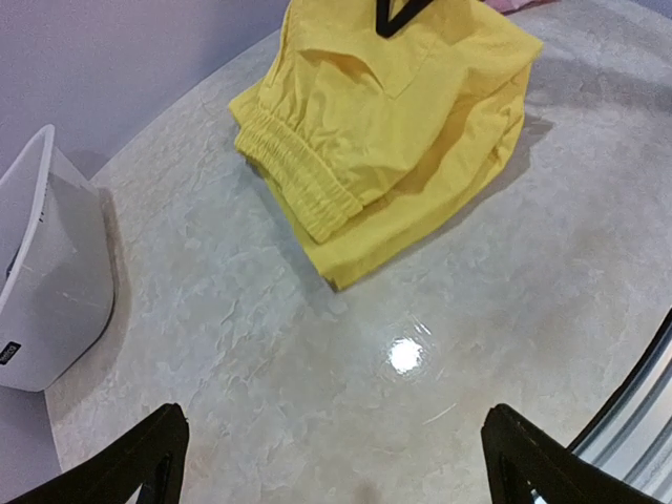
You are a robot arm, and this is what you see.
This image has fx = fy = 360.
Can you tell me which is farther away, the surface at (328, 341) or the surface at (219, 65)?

the surface at (219, 65)

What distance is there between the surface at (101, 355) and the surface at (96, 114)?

421 mm

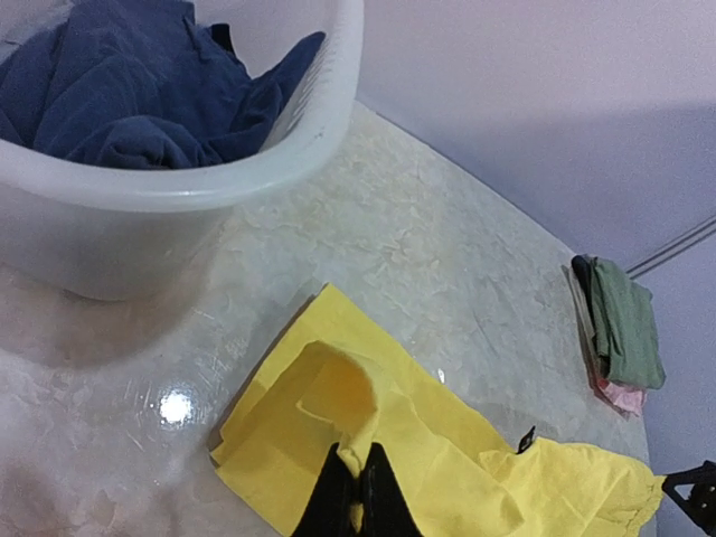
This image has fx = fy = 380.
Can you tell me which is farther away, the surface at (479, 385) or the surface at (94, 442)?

the surface at (479, 385)

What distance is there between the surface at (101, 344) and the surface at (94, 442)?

57 mm

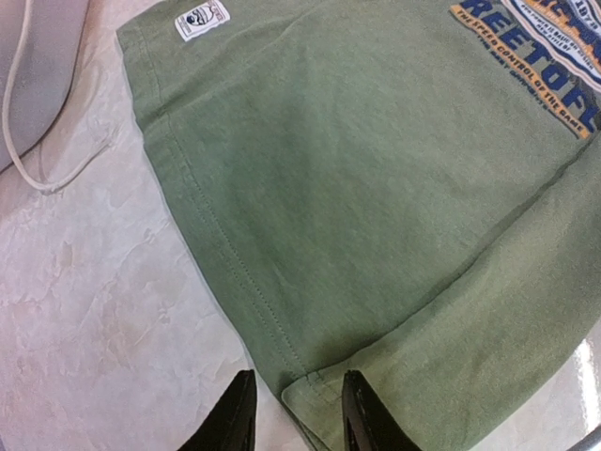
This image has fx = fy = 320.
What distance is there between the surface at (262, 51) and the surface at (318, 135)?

82 mm

